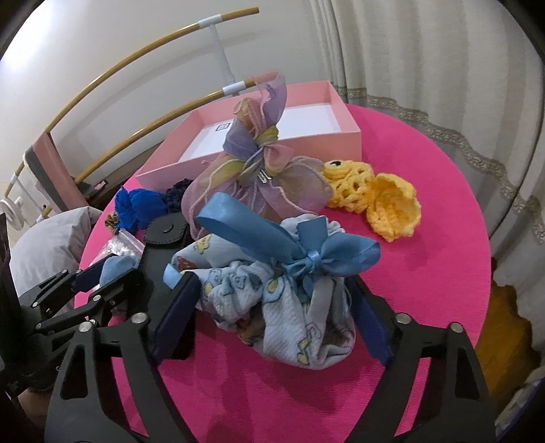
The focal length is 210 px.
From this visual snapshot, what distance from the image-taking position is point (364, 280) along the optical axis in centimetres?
13.1

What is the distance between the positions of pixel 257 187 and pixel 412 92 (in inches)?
42.82

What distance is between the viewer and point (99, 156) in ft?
3.930

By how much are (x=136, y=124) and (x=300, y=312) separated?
1.659 meters

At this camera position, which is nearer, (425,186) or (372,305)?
(372,305)

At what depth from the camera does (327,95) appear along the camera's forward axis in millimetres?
336

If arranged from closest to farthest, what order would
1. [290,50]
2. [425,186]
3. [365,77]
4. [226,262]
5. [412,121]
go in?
[226,262] → [425,186] → [412,121] → [365,77] → [290,50]

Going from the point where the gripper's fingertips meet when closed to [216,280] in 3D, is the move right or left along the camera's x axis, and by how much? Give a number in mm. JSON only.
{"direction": "left", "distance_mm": 29}

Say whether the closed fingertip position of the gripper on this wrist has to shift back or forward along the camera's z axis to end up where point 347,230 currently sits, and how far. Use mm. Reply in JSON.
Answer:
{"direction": "forward", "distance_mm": 32}

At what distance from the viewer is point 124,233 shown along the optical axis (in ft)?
0.668

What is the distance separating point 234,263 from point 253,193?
0.066 metres

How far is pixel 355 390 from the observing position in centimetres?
8.5

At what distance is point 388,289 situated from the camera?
122mm

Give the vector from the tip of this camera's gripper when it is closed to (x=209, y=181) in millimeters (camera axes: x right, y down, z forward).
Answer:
(-45, -64, 19)

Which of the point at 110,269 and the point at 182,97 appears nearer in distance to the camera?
the point at 110,269

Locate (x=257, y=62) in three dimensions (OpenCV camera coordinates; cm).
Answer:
(-9.4, -113.4, 120.1)

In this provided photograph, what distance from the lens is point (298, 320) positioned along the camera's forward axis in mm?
80

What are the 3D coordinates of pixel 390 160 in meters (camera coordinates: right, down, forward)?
(0.135, -0.067, 0.204)

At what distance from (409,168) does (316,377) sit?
21.6 centimetres

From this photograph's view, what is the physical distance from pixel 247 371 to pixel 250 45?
1.645 m

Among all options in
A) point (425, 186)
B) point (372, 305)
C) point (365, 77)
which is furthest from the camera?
point (365, 77)

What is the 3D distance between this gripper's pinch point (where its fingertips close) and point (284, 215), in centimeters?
4.4

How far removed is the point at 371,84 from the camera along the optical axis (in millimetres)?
917

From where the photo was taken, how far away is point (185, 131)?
0.358 metres

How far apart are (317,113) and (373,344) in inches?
13.61

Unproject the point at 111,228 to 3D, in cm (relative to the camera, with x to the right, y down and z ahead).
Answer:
(-21.4, 1.1, 22.4)

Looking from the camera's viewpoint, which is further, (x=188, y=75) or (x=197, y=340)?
(x=188, y=75)
